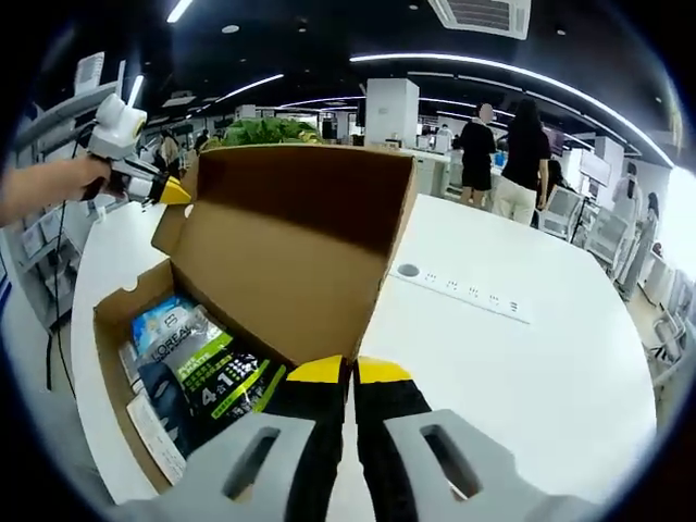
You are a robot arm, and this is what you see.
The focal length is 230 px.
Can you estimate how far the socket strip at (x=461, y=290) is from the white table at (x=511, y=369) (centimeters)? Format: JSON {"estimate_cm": 17.2}
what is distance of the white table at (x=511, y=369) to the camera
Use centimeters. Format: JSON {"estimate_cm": 21.9}
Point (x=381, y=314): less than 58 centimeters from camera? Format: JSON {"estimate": true}
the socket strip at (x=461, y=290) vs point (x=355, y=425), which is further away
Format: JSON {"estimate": "socket strip at (x=461, y=290)"}
